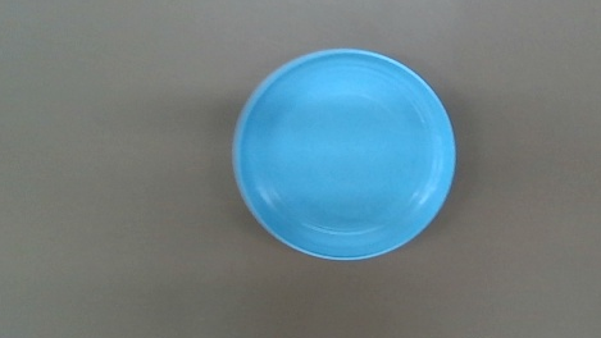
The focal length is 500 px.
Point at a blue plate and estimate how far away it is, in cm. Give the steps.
Location: (344, 151)
Endpoints: (233, 154), (454, 154)
Apparent size = 454 - 233 = 221 px
Real size ≈ 19.7 cm
Distance from the camera = focal length · real size / apparent size = 500 · 19.7 / 221 = 44.6 cm
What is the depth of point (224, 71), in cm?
44.7
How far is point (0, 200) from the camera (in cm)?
47.6
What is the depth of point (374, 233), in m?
0.478
